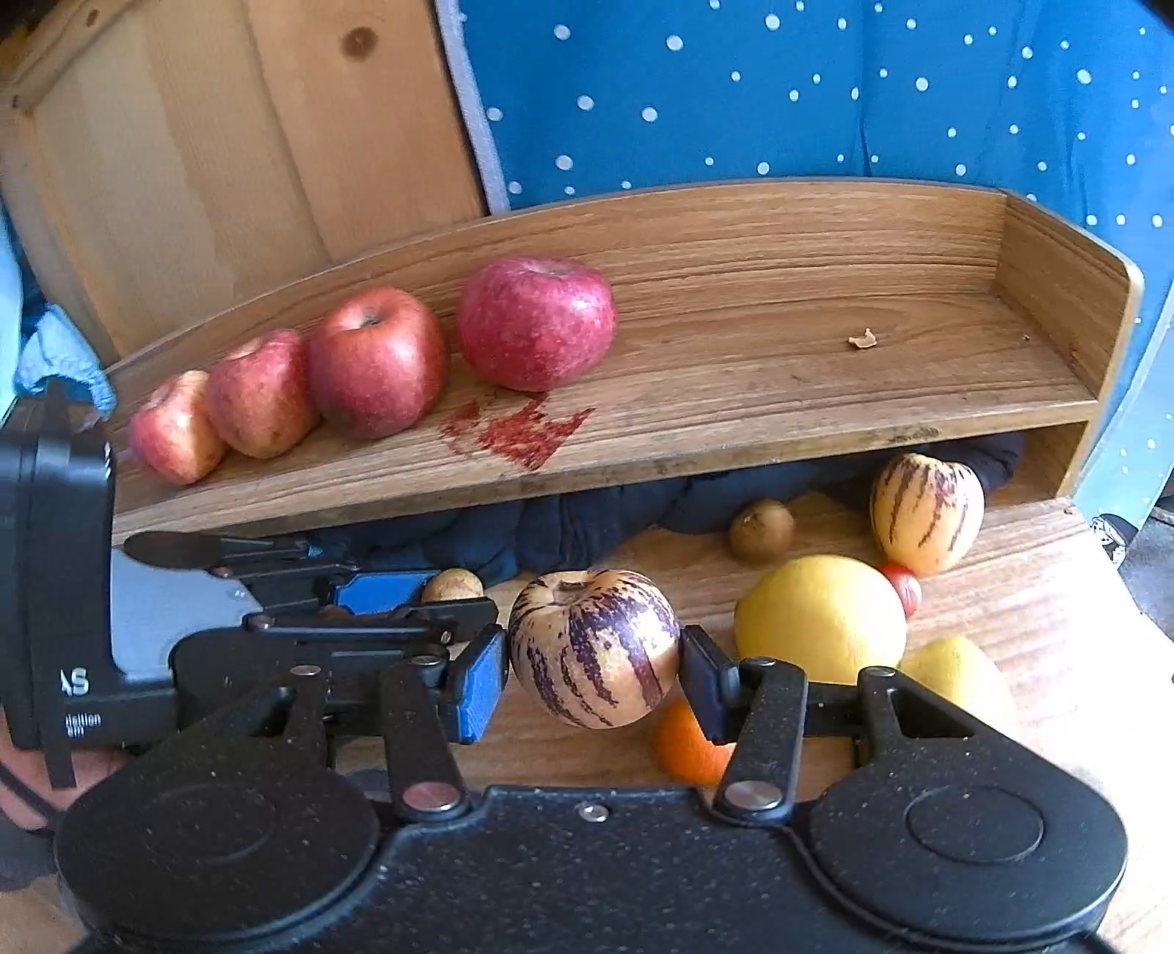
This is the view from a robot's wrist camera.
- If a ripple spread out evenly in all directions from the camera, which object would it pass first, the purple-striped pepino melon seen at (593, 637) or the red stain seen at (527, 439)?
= the purple-striped pepino melon
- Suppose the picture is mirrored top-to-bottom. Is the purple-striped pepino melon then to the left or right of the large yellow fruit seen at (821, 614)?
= left
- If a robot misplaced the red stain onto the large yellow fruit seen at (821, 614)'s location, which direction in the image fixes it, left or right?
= left
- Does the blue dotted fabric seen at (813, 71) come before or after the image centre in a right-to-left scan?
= before
